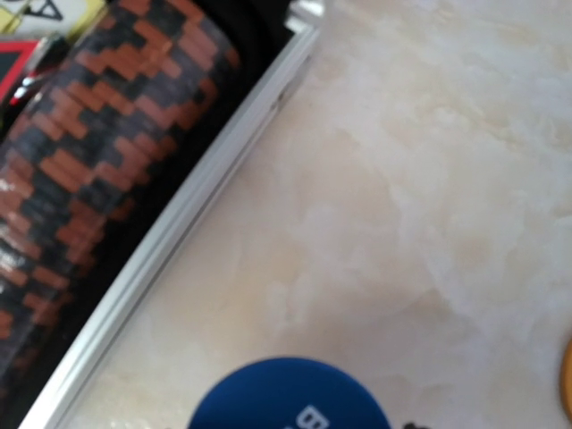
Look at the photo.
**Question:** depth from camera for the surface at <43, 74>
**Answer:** 10.7 cm

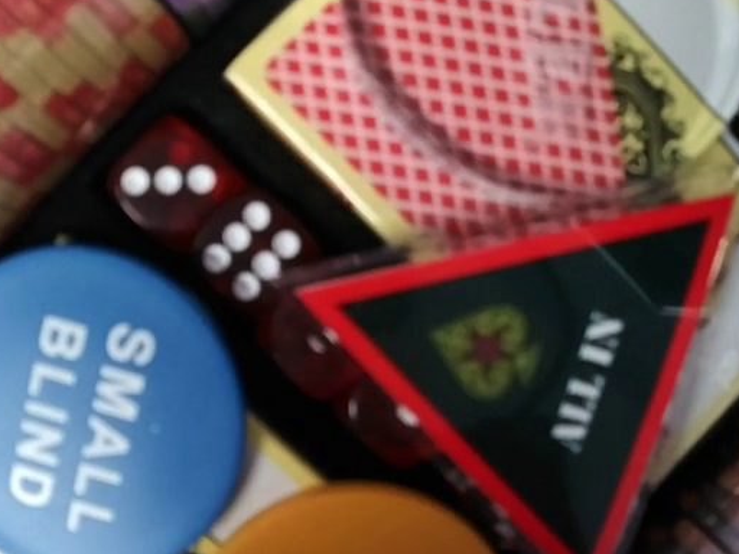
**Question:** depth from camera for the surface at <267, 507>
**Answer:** 10.2 cm

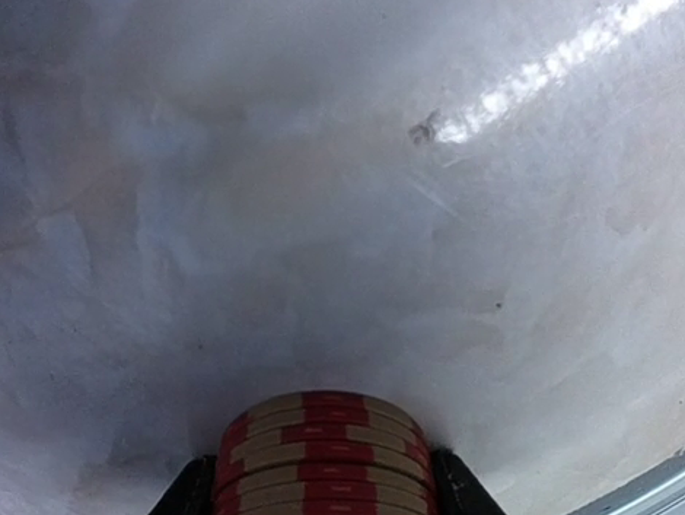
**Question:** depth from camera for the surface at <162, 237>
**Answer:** 6.8 cm

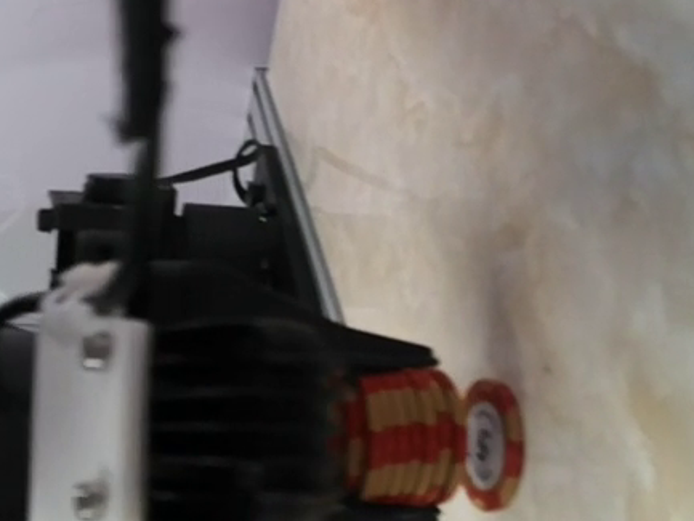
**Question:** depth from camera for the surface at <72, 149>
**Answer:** 70.2 cm

